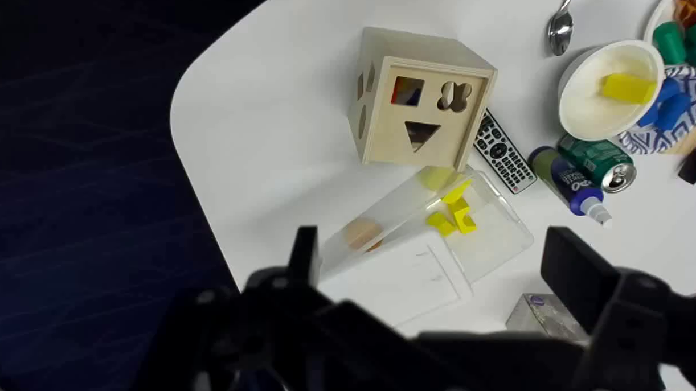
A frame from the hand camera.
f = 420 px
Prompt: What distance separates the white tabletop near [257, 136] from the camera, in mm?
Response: 649 mm

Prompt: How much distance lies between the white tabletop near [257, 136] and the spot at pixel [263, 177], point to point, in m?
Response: 0.076 m

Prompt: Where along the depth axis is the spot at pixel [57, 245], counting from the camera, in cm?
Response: 166.7 cm

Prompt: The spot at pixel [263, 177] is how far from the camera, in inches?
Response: 27.2 in

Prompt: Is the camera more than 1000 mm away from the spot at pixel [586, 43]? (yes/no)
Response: No

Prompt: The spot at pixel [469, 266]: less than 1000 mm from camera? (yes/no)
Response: Yes

